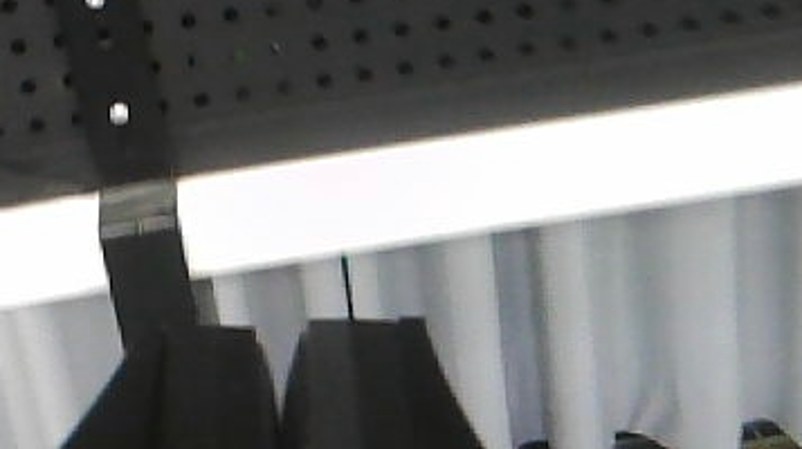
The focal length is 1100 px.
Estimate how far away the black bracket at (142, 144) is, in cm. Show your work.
True size ≈ 2.9 cm
Opposite edges: (94, 154), (168, 139)
Size in pixels = √((168 - 94)² + (154 - 139)²) = 76 px
Depth = focal length × true size / size in pixels = 1100 × 2.9 / 76 = 42.0 cm
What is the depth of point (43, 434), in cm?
124.1
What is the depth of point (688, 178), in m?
0.427
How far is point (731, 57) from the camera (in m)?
0.449
